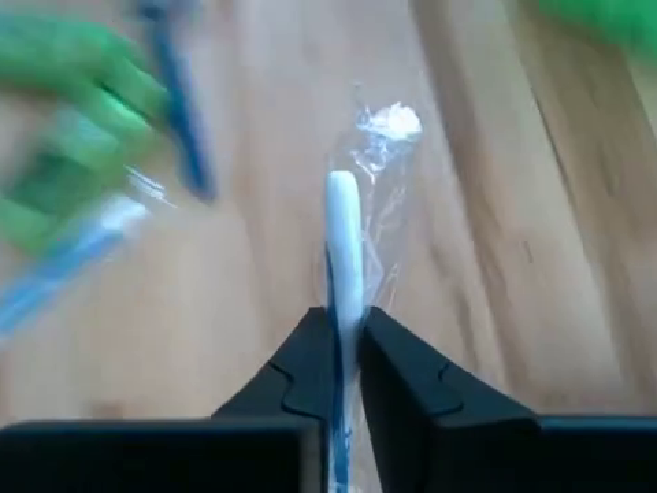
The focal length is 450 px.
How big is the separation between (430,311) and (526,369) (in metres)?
0.04

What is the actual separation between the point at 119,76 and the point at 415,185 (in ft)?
0.48

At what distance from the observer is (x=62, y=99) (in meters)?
0.20

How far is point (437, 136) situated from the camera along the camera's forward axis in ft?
0.67

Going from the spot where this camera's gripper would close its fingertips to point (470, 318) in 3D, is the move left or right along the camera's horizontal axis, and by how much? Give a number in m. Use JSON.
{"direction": "right", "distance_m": 0.052}

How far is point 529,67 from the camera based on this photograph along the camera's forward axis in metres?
0.21

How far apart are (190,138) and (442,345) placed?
0.15 meters

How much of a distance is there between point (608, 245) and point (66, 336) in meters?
0.23

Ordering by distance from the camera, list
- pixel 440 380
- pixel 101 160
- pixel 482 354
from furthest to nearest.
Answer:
pixel 101 160, pixel 482 354, pixel 440 380

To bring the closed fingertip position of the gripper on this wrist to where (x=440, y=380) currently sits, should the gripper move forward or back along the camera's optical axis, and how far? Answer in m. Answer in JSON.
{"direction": "back", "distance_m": 0.040}

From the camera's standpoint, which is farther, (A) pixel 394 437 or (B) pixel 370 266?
(B) pixel 370 266

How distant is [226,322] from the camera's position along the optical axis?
0.19 metres

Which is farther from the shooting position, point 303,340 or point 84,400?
point 84,400

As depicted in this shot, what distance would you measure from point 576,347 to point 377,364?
0.13 meters

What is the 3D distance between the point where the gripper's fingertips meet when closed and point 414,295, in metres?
0.08

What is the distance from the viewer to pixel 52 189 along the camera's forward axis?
0.19m

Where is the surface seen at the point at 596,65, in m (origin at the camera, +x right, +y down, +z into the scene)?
(0.122, -0.083, 0.207)

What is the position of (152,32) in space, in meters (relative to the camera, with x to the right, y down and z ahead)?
(-0.092, -0.112, 0.226)

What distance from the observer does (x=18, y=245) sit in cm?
20.0

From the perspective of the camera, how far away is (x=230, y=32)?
0.23 m

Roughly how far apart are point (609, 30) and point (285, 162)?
0.16m

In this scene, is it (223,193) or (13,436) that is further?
(223,193)

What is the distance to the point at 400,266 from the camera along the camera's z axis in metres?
0.19

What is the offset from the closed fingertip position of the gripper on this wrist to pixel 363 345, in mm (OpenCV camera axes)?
(2, 2, -18)

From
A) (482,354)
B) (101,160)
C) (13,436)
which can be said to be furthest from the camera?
(101,160)

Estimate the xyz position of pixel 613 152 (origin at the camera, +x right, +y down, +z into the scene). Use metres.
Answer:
(0.123, -0.041, 0.197)

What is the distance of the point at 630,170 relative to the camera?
0.19 meters
